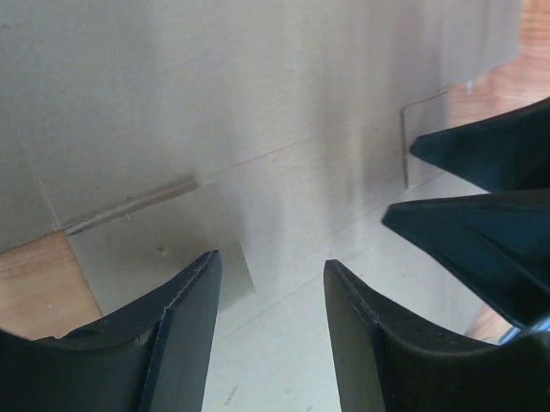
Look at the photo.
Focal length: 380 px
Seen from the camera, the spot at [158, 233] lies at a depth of 0.148m.
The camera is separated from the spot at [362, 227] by 0.232m.
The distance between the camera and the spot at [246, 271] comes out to 0.179m.
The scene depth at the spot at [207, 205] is 0.160m.
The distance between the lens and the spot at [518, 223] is 0.153m.
